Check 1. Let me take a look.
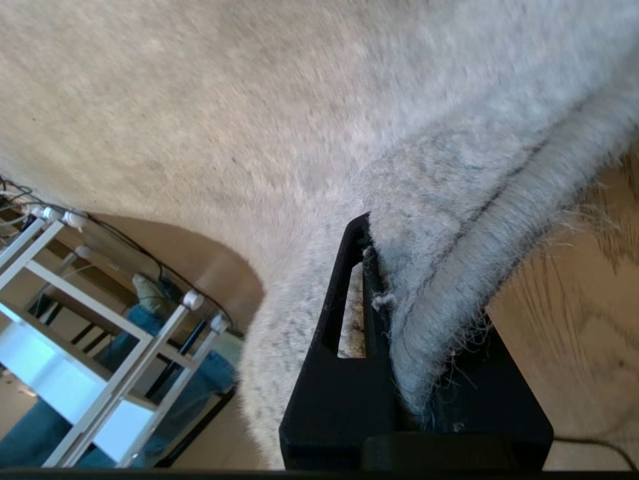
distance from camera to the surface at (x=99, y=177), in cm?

I'd estimate 70.5 centimeters.

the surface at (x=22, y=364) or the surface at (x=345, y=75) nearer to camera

It's the surface at (x=345, y=75).

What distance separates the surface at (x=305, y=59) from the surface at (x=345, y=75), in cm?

~2.5 centimeters

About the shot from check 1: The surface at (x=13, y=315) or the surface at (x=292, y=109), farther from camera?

The surface at (x=13, y=315), it's more distant.

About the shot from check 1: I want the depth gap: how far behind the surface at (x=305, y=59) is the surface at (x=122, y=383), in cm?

86.9 centimeters farther.

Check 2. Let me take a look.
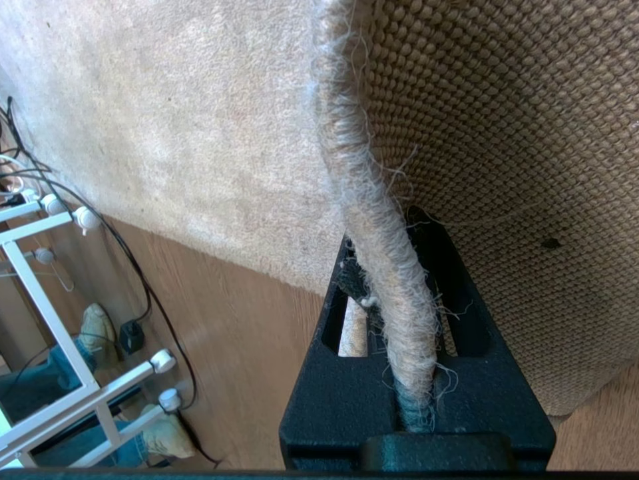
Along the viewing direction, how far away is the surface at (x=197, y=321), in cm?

About 77.3 centimeters.

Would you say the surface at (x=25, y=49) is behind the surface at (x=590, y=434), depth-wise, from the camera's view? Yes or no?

Yes.

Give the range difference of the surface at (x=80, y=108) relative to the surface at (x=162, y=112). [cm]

The surface at (x=80, y=108) is farther by 20.3 centimeters.

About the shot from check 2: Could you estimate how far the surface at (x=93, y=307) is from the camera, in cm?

The surface at (x=93, y=307) sits about 133.7 centimeters away.

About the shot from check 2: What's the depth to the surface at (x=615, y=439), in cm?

Somewhere near 29.1 centimeters.

